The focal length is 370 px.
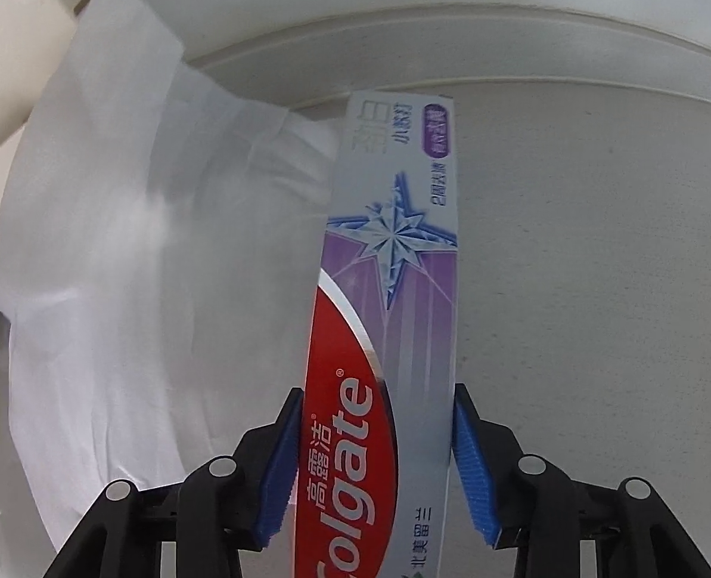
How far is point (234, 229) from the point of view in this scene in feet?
0.58

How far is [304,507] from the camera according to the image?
0.09 metres

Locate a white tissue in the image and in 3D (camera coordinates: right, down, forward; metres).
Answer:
(117, 255), at (-0.142, -0.022, 0.185)

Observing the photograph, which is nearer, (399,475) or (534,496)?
(534,496)

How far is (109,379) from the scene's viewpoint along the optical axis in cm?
16.6

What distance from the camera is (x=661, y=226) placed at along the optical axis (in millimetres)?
148

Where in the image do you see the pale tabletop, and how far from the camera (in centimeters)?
[623,278], 14.5 centimeters

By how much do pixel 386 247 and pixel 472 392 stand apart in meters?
0.07

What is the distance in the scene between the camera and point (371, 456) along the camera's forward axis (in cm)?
9.7

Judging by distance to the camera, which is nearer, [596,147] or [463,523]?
[463,523]

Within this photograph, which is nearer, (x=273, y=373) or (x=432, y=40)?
(x=273, y=373)

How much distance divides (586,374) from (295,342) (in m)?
0.13

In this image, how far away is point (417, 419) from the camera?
0.10 metres

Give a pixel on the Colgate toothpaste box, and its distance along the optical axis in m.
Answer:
(385, 350), 0.108 m

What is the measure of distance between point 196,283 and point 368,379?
11.2 centimetres

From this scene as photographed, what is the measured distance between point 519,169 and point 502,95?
0.05 m

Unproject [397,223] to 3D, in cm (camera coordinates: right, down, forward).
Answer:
(1.4, -2.2, 12.1)

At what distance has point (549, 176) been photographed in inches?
6.42

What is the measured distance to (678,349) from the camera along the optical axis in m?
0.13

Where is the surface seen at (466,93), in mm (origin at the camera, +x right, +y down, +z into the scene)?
(61, -113, 183)
